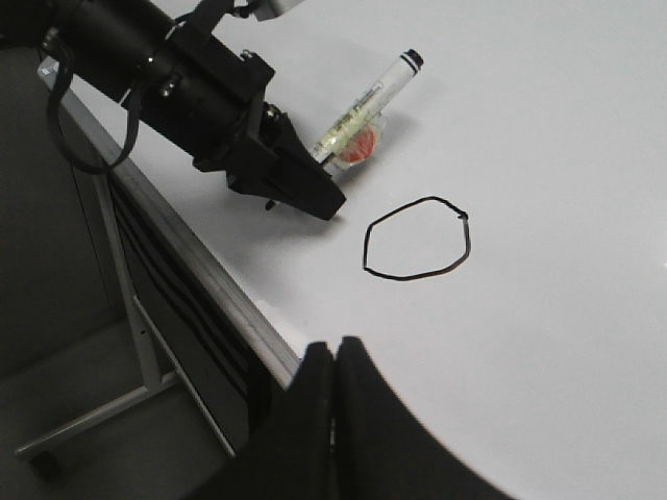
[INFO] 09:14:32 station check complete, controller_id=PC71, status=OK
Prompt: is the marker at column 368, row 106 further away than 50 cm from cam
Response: No.

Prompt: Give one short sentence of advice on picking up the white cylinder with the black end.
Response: Grip it gently around the middle of its barrel so that it doesn't roll away.

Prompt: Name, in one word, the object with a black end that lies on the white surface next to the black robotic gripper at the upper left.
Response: Marker

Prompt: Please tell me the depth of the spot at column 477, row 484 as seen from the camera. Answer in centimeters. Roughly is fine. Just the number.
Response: 6

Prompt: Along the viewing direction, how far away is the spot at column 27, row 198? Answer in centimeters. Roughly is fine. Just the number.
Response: 102

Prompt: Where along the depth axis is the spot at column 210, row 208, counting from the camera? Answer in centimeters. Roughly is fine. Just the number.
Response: 43

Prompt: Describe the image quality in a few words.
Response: Slightly soft and grainy, with a bright white surface

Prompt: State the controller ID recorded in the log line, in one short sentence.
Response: The controller ID is PC71.

